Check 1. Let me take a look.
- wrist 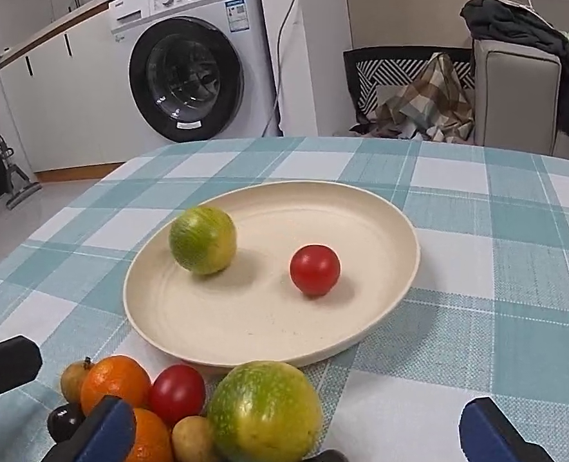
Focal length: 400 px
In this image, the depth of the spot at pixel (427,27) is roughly 139.9 centimetres.
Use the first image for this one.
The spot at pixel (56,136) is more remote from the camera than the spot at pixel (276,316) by 164.9 centimetres.
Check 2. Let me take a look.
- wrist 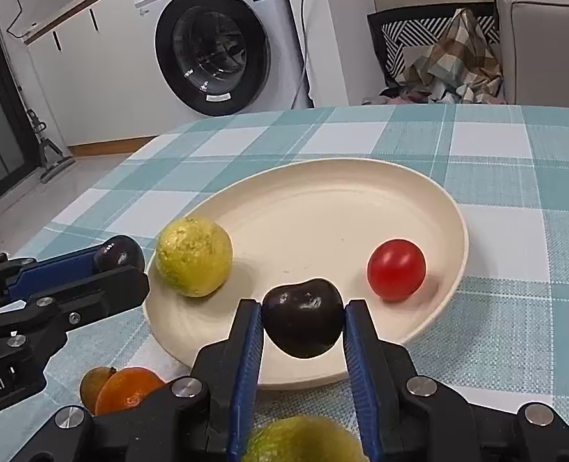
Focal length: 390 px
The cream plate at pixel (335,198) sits 29.2 centimetres from the camera.
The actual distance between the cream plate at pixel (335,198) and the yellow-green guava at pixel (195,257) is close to 12.1 centimetres.
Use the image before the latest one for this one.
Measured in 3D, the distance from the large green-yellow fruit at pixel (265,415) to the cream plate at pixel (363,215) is 20.0 centimetres.
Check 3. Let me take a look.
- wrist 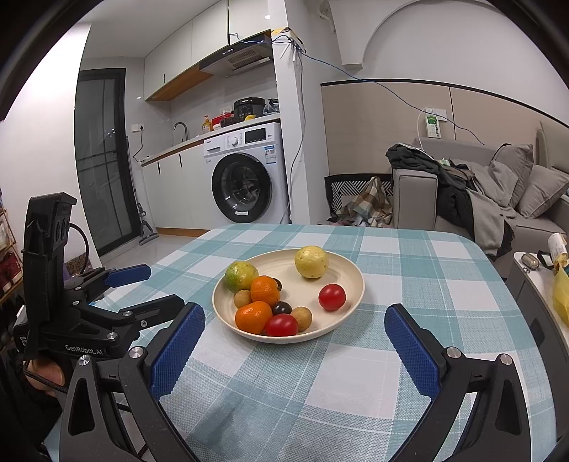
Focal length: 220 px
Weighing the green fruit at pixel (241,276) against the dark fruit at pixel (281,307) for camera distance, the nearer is the dark fruit.
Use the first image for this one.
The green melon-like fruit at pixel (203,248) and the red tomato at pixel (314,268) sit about 8.0 centimetres from each other.
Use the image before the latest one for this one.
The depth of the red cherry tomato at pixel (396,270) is 18.9 centimetres.
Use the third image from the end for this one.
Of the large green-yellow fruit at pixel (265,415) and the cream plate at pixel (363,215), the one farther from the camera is the cream plate.
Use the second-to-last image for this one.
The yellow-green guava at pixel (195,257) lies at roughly 21.9 centimetres from the camera.
